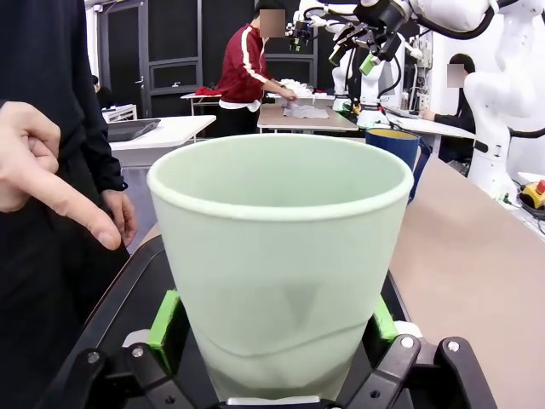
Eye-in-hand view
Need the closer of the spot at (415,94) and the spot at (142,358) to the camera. The spot at (142,358) is closest.
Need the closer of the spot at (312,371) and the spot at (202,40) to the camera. The spot at (312,371) is closest.
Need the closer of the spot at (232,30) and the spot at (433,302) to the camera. The spot at (433,302) is closest.
